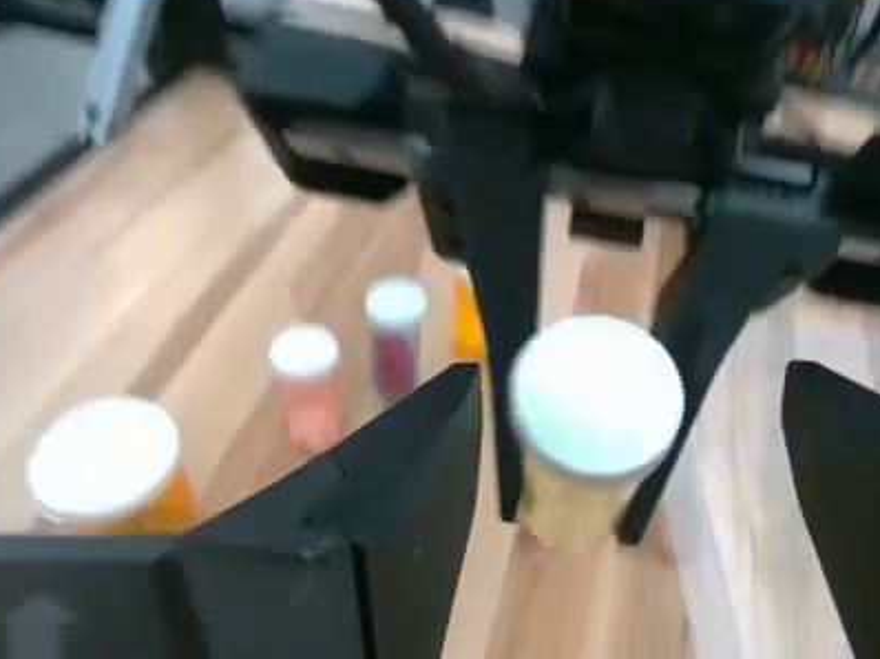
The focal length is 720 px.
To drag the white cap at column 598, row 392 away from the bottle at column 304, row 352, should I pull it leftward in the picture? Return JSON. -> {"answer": "no"}
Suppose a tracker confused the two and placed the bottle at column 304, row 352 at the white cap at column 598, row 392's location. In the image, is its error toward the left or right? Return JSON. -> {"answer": "right"}
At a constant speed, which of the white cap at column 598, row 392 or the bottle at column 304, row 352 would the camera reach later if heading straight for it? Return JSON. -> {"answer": "the bottle"}
